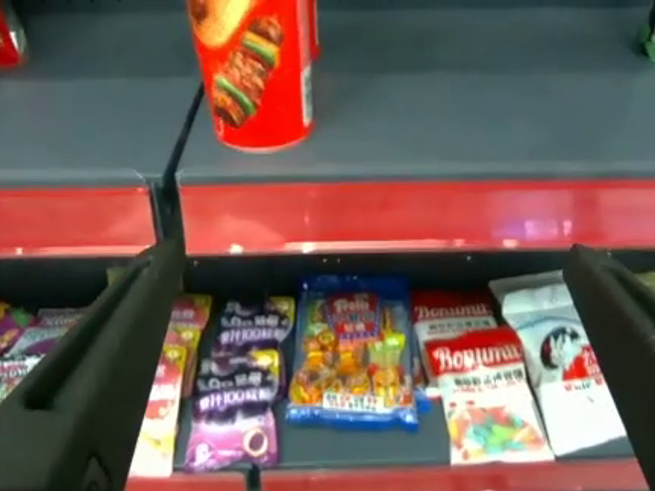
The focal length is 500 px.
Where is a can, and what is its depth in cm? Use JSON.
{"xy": [250, 32], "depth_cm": 25.7}
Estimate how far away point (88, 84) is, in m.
0.381
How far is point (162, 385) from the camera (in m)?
0.620
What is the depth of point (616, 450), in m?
0.609
